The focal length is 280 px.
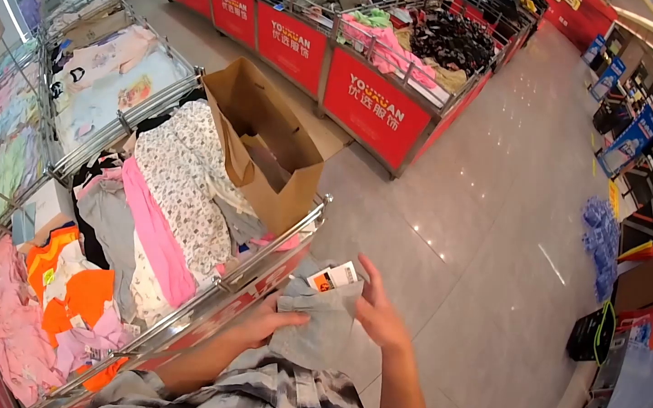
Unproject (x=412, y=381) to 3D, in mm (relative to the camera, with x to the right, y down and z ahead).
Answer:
(157, 299, 391)

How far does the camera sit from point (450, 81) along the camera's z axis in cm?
131.3

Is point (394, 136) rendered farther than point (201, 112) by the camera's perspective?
Yes

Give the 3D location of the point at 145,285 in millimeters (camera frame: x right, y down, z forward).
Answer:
(-524, 248, 674)

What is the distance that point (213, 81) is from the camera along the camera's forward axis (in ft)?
1.63

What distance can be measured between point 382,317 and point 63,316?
944mm

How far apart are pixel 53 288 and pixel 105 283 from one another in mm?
228

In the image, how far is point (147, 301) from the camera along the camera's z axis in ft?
2.17

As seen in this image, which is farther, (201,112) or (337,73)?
(337,73)

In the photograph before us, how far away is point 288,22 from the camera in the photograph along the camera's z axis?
155.5 centimetres

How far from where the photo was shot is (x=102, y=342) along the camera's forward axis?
0.55 m

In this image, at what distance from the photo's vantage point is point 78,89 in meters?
0.93

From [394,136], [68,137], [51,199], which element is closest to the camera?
[51,199]

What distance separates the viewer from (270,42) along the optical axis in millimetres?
1841

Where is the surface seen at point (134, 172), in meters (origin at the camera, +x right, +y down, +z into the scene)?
(-0.636, -0.102, 0.766)

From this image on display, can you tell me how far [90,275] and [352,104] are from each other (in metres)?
1.63

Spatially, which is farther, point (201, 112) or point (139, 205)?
point (201, 112)

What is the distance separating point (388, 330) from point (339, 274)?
118mm

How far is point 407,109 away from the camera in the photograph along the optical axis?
4.460 ft

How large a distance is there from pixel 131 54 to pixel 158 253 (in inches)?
44.68

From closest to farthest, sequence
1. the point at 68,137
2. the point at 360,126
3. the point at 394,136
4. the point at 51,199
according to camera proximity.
the point at 51,199 < the point at 68,137 < the point at 394,136 < the point at 360,126

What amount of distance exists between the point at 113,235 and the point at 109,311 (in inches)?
9.99

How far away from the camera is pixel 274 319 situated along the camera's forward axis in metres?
0.38
